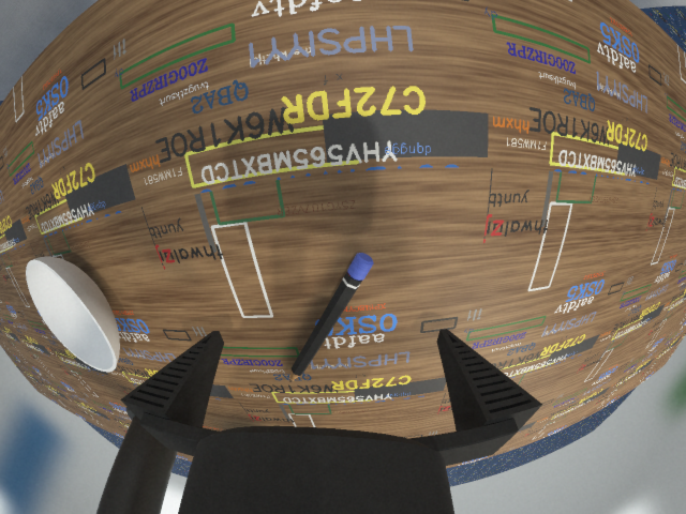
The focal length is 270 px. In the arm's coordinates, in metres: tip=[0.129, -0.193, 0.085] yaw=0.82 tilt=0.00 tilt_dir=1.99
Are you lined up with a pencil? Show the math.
Pencil: at (332, 312)
Where the gripper would land: (328, 320)
Gap right in the image ≈ 0.002 m
Gap up in the image ≈ 0.006 m
Image right, in the arm's axes = (cos(yaw), sin(yaw)) = (cos(0.82), sin(0.82)) = (0.682, 0.731)
Image up, in the arm's axes = (-sin(yaw), cos(yaw)) = (-0.731, 0.682)
Move = gap right × image right + gap up × image up = 0.002 × (0.682, 0.731) + 0.006 × (-0.731, 0.682) = (-0.003, 0.006) m
Goal = tip + move = (0.129, -0.193) + (-0.003, 0.006) = (0.126, -0.187) m
Distance to move = √((-0.003)² + 0.006²) = 0.007 m
Lined up (within 0.02 m)? 0.007 < 0.02, so yes
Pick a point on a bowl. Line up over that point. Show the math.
Bowl: at (72, 312)
Where the gripper would land: (328, 320)
Gap right in the image ≈ -0.225 m
Gap up in the image ≈ -0.011 m, after correcting for the viewing angle (in raw pixels, the point is above the landing spot)
Image right, in the arm's axes = (cos(yaw), sin(yaw)) = (cos(0.82), sin(0.82)) = (0.682, 0.731)
Image up, in the arm's axes = (-sin(yaw), cos(yaw)) = (-0.731, 0.682)
Move = gap right × image right + gap up × image up = -0.225 × (0.682, 0.731) + (-0.011) × (-0.731, 0.682) = (-0.145, -0.172) m
Goal = tip + move = (0.129, -0.193) + (-0.145, -0.172) = (-0.016, -0.365) m
Distance to move = √((-0.145)² + (-0.172)²) = 0.225 m
Lined up before moving (within 0.02 m)? 0.225 ≥ 0.02, so no
